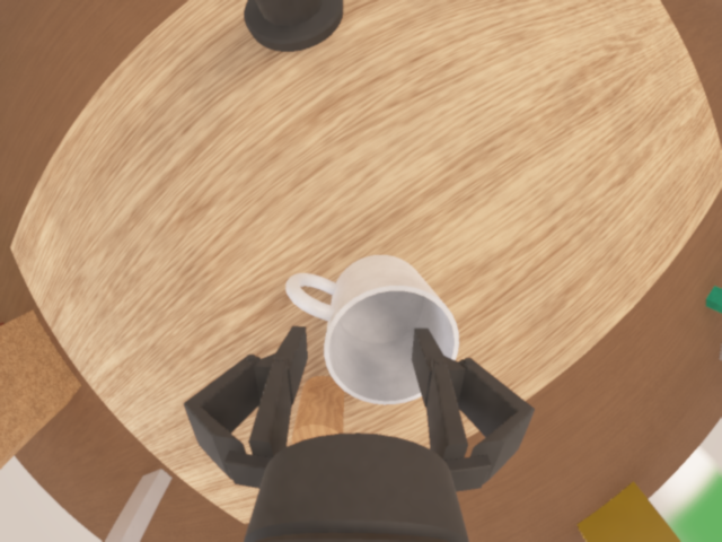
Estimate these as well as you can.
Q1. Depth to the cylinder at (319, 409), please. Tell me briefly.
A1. The estimated depth of the cylinder at (319, 409) from the camera is 24.2 cm.

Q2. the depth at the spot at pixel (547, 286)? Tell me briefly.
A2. Looking through the camera, the spot at pixel (547, 286) is about 27.9 cm away.

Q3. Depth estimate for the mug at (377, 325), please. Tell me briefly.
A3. The z-distance from the camera to the mug at (377, 325) is 27.7 cm.

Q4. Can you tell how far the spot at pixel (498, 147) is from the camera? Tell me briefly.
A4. From where the picture was taken, the spot at pixel (498, 147) is about 24.4 cm away.

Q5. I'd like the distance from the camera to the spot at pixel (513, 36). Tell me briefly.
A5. The estimated depth of the spot at pixel (513, 36) from the camera is 21.5 cm.

